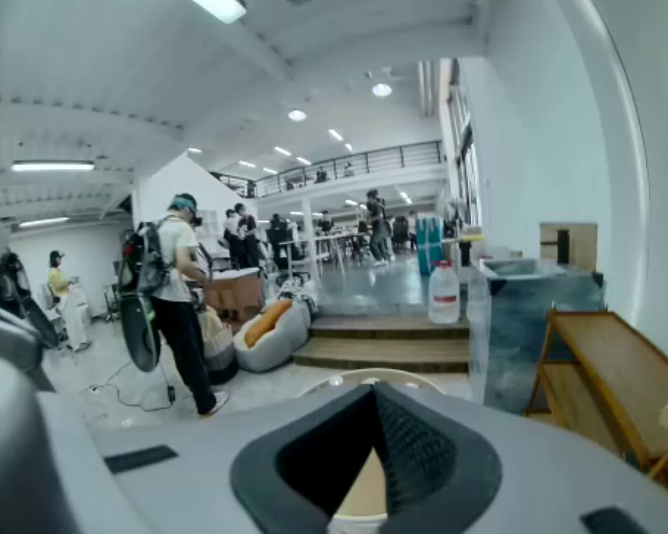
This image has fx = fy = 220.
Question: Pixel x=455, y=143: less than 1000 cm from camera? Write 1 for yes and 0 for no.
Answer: 1

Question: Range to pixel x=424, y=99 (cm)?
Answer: 522.2 cm

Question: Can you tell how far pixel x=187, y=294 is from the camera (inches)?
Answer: 53.7 in

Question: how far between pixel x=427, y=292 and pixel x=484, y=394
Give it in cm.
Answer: 162.1 cm

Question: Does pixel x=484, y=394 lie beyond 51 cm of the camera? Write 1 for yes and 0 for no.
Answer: 1

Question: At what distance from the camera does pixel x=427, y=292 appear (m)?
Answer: 2.313 m

